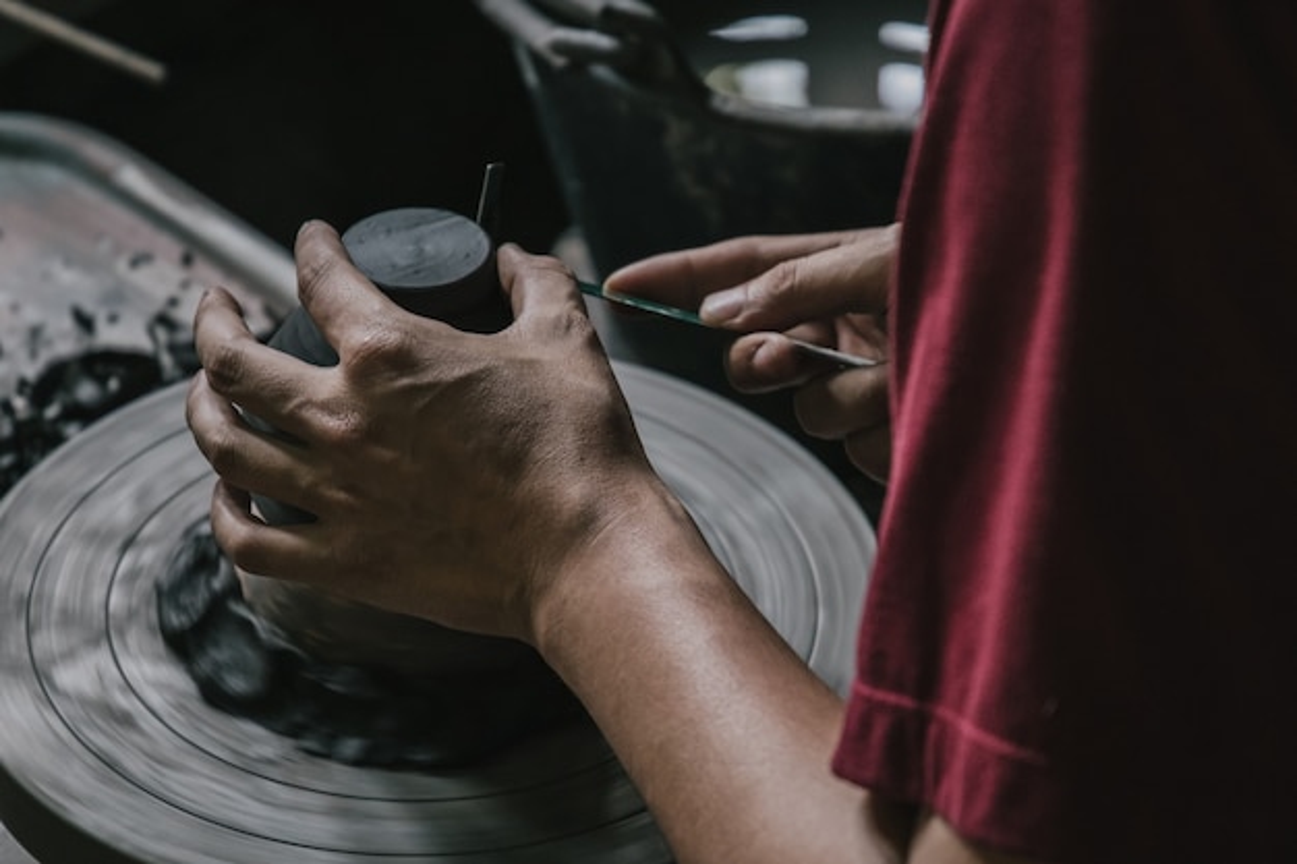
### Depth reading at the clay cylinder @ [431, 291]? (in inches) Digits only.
33.0

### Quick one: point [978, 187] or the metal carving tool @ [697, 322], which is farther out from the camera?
metal carving tool @ [697, 322]

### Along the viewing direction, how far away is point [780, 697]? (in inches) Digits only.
29.7

